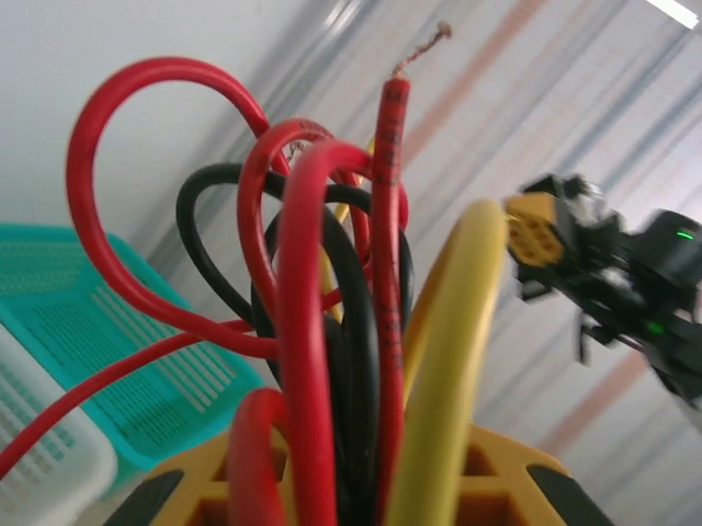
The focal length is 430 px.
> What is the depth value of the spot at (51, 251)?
The distance from the camera to the spot at (51, 251) is 22.5 inches.
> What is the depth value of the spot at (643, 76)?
The distance from the camera to the spot at (643, 76) is 27.3 inches.
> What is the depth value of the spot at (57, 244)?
The distance from the camera to the spot at (57, 244) is 22.6 inches.
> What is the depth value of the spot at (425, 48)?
The distance from the camera to the spot at (425, 48) is 29.6 inches.
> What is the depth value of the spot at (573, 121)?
The distance from the camera to the spot at (573, 121) is 28.3 inches.
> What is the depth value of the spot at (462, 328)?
The distance from the camera to the spot at (462, 328) is 1.9 inches.
